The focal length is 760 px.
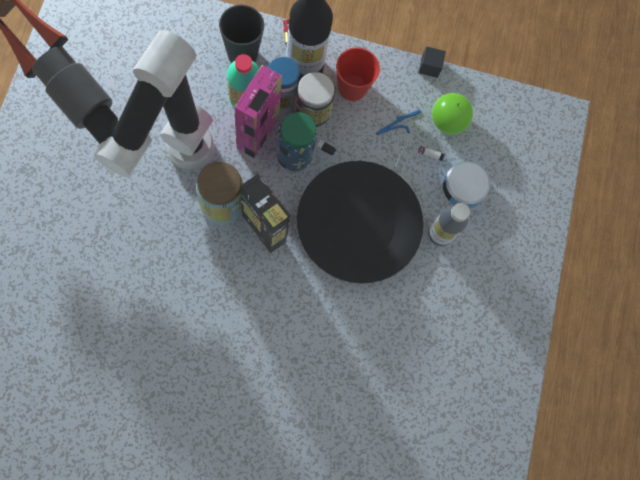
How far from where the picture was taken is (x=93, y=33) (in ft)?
4.845

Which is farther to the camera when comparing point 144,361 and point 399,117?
point 399,117

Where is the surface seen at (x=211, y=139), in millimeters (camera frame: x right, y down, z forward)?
(-201, -186, 1405)

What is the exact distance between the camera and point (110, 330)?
4.378 ft

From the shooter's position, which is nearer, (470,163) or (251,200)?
(251,200)

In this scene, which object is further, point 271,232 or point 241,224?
point 241,224

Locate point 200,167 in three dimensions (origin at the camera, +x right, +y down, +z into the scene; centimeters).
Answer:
(-22.4, -13.6, 142.1)

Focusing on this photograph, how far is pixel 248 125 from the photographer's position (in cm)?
130.2

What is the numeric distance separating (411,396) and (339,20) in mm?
1614

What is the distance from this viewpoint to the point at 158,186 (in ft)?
4.623

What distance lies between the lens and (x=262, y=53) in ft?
4.910

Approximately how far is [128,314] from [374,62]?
0.649m

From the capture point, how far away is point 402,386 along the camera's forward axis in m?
1.353

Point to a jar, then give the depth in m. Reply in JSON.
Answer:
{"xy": [296, 141], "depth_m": 1.317}

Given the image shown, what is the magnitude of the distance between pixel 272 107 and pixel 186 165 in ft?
0.641

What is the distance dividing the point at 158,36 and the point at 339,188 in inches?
18.39

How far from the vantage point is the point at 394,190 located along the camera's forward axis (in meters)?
1.433

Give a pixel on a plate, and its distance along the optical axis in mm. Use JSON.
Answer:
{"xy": [360, 222], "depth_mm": 1420}

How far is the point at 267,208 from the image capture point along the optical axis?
1230 millimetres
